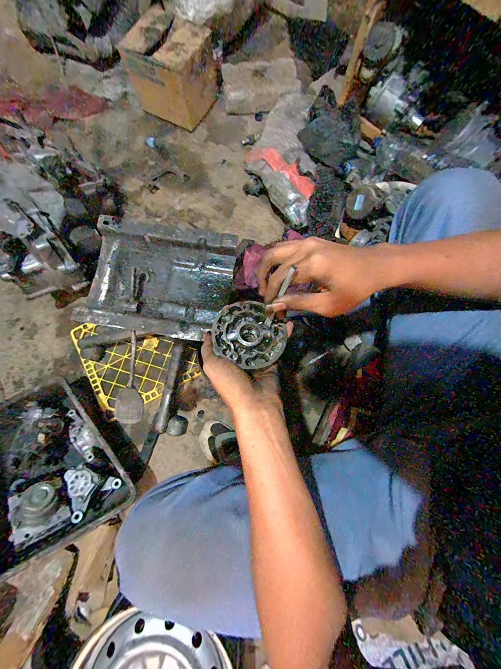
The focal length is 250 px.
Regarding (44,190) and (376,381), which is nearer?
(376,381)

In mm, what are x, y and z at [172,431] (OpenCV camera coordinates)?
(-218, 271, 689)

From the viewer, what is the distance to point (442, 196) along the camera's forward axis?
0.647 metres

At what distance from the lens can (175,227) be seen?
85.9cm

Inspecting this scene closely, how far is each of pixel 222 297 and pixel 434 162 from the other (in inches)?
30.80

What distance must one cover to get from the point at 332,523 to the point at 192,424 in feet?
1.573

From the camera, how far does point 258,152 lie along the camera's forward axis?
754mm

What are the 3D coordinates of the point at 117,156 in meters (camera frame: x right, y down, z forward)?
(-0.482, -0.647, 0.892)

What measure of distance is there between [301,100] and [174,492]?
1095 millimetres

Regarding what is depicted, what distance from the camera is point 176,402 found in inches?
28.07

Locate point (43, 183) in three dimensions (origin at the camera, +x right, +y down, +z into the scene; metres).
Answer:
(-0.529, -0.384, 0.627)

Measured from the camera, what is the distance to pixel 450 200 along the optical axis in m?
0.648

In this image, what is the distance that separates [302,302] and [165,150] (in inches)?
37.92

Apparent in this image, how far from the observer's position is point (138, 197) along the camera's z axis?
869mm

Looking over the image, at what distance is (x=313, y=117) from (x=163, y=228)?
585 mm

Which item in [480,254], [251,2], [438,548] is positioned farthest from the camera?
[251,2]

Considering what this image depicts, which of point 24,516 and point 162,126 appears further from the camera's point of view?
point 162,126

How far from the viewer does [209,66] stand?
806 millimetres

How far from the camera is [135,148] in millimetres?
886

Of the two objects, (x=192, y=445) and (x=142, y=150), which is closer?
(x=192, y=445)

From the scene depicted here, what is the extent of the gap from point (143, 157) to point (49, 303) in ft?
1.985

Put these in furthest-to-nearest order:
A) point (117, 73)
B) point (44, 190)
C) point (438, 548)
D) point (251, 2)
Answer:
point (117, 73), point (251, 2), point (44, 190), point (438, 548)

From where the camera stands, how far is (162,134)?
887 millimetres
